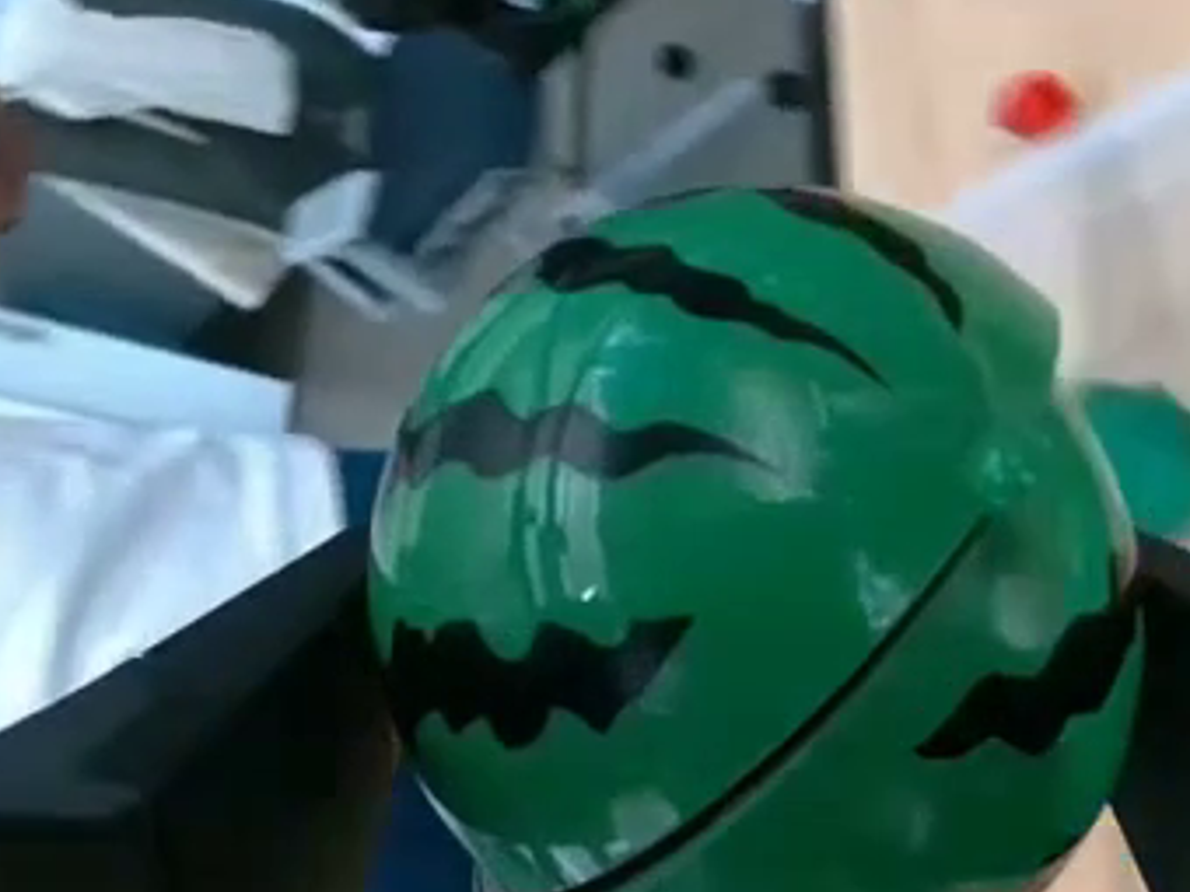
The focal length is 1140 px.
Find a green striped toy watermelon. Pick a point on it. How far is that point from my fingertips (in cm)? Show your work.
Where the fingertips would meet: at (748, 558), depth ≈ 10.9 cm
Green striped toy watermelon: at (761, 645), depth ≈ 6.5 cm
Forward = object depth − fingertip depth = 6.5 − 10.9 = -4.4 cm
Right of the fingertips ≈ -0.3 cm
Down from the fingertips ≈ -0.2 cm
Distance = √(forward² + right² + down²) = √((-4.4)² + (-0.3)² + (-0.2)²) = 4.4 cm
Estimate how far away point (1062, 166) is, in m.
0.30
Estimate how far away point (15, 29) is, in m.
1.66
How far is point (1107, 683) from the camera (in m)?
0.07
